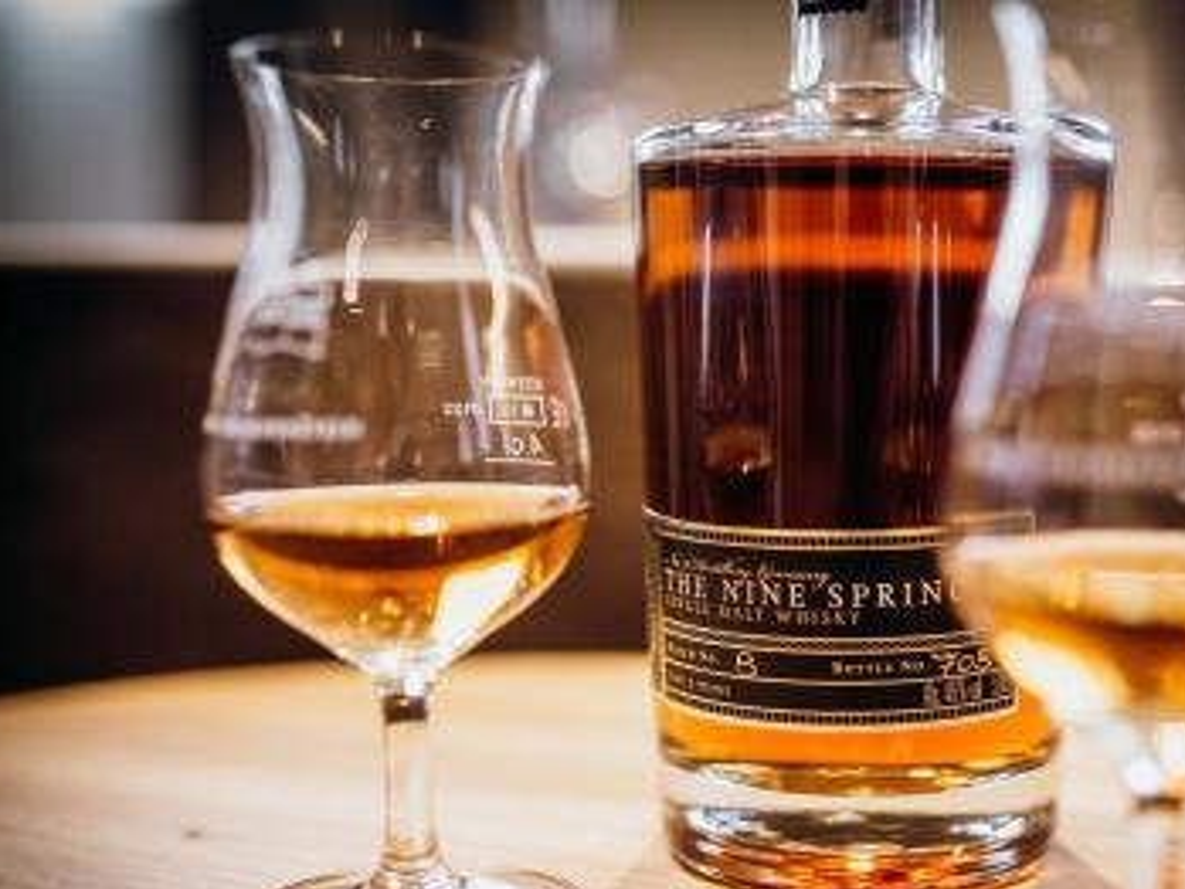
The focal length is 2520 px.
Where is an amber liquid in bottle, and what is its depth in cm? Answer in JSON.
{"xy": [819, 398], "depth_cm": 43.5}
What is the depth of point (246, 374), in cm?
40.2
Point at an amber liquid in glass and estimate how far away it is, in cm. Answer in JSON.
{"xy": [1183, 619], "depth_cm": 36.5}
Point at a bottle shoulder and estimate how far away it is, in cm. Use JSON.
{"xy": [836, 130], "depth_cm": 44.2}
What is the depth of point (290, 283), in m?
0.407
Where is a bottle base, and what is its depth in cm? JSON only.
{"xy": [860, 839], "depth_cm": 44.3}
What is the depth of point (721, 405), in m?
0.444
